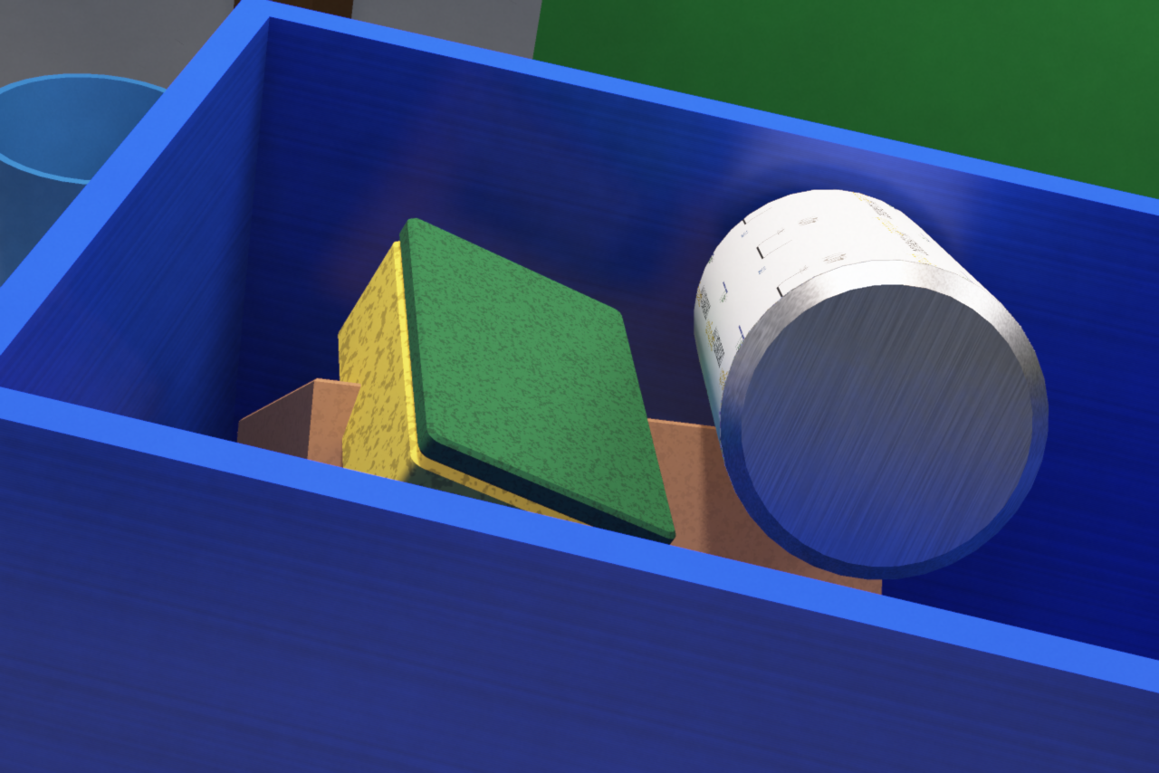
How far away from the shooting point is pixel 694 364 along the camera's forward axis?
574 millimetres

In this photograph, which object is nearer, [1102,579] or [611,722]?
[611,722]

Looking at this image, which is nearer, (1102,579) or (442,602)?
(442,602)

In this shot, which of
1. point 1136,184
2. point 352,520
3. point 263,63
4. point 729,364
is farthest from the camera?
point 1136,184

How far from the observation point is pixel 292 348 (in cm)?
59.3

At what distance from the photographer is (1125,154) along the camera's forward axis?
97.4 cm

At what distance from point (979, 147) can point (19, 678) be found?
0.697 meters

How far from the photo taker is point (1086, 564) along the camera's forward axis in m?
0.585

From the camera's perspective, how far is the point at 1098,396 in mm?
558

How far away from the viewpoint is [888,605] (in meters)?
0.377

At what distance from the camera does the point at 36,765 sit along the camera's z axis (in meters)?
0.425

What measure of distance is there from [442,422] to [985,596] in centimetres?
21.9

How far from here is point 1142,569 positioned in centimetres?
58.3

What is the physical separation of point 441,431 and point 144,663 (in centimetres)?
7.5

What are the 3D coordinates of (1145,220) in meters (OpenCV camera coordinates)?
(0.141, -0.041, 0.530)

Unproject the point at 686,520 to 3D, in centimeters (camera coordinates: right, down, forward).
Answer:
(2.6, 3.2, 51.1)
